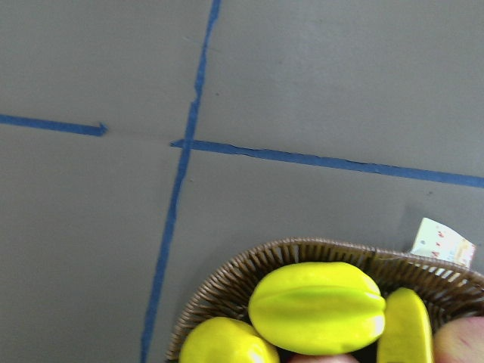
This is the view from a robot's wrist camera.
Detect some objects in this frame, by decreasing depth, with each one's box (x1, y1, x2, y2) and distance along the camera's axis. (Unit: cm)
- blue tape strip: [0, 114, 107, 137], 36.6 cm
- blue tape strip: [171, 140, 484, 188], 34.0 cm
- blue tape strip: [140, 0, 221, 363], 33.0 cm
- white paper tag: [410, 218, 476, 268], 30.1 cm
- brown wicker basket: [166, 237, 484, 361], 29.5 cm
- yellow banana: [377, 287, 433, 363], 25.4 cm
- yellow round fruit: [179, 317, 280, 363], 25.1 cm

